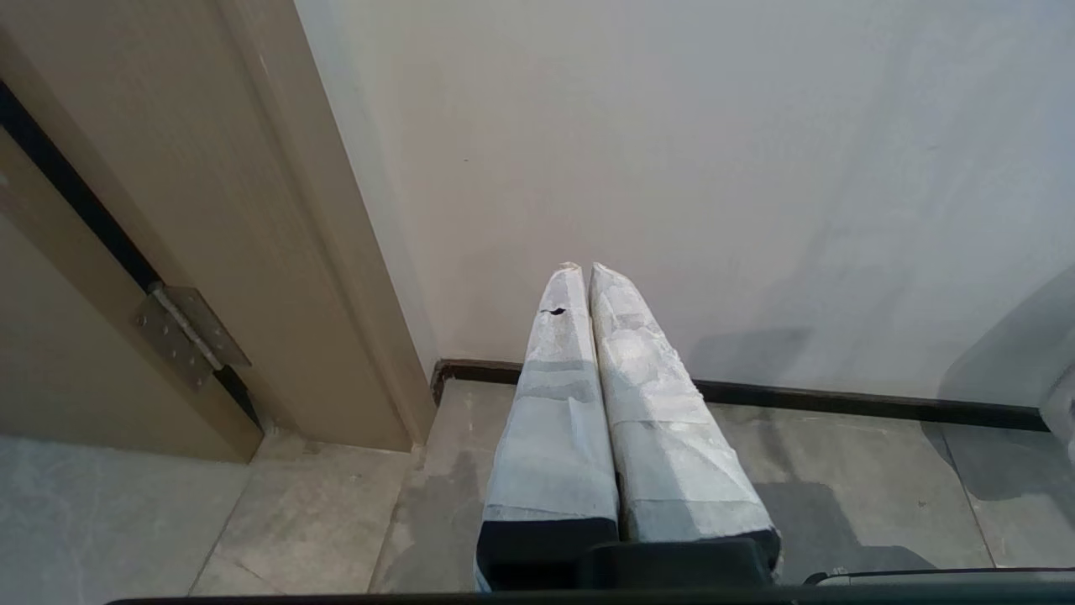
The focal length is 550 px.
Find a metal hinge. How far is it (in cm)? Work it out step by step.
Position in the image: (177, 322)
Edges: (160, 355), (214, 314)
Size in the image = sqrt((214 - 160)^2 + (355 - 314)^2) = 68 px
True size: about 8.9 cm
Depth = focal length * true size / size in the image = 550 * 8.9 / 68 = 72.0 cm
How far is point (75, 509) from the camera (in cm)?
85.9
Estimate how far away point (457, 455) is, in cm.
88.1
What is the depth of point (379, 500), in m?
0.836
